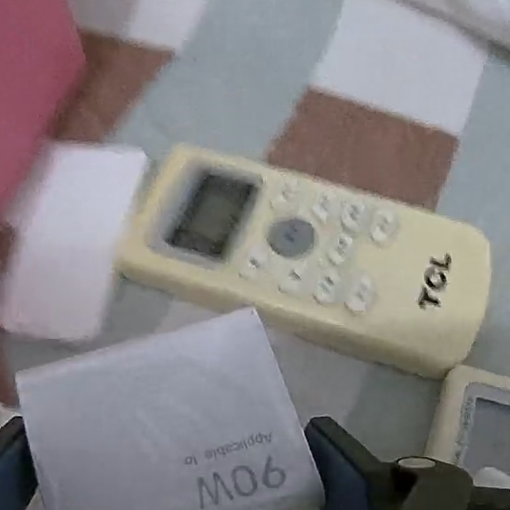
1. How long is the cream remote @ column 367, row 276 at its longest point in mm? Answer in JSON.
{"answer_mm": 119}
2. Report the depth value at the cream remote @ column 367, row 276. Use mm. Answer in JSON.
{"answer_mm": 208}
